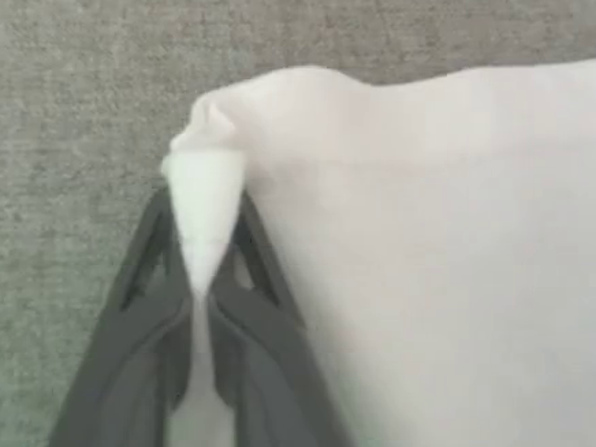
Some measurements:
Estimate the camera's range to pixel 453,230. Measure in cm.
Maybe 13.5 cm.
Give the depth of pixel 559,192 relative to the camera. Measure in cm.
I'd estimate 14.3 cm.
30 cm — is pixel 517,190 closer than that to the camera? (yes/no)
Yes
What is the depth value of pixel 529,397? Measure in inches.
Roughly 5.1 in from the viewpoint.
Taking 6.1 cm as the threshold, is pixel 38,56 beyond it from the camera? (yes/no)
Yes
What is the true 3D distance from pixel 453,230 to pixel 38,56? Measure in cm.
Somewhere around 8.7 cm.
